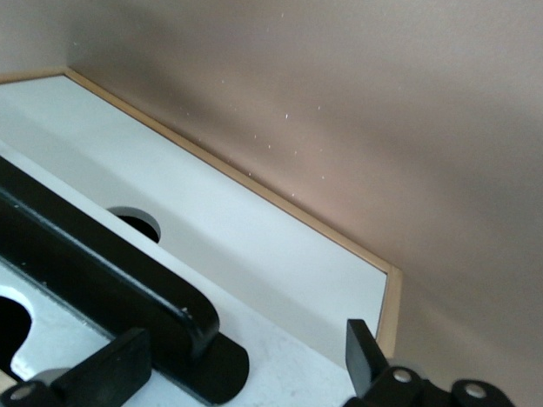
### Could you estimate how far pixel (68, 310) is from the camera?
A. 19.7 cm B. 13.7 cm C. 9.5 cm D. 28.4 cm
B

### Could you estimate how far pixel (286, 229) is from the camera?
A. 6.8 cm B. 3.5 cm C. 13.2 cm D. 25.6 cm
D

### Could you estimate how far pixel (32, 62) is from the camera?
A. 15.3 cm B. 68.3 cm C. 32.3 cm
C

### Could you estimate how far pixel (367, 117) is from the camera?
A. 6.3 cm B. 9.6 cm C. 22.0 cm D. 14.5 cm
C

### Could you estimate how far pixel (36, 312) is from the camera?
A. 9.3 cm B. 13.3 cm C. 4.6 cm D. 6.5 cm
B

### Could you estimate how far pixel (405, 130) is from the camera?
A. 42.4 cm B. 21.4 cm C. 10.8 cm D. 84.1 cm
B

